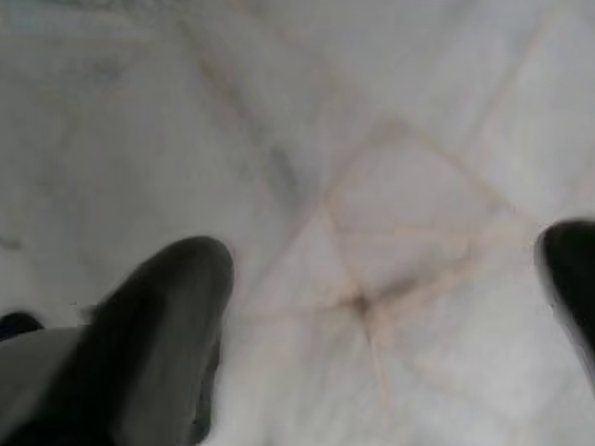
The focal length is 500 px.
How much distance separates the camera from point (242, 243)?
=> Roughly 0.630 m
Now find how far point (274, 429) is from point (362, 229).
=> Roughly 0.273 m
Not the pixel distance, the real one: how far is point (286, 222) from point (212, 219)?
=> Roughly 0.093 m
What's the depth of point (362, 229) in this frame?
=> Roughly 0.628 m
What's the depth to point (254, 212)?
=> Roughly 0.631 m
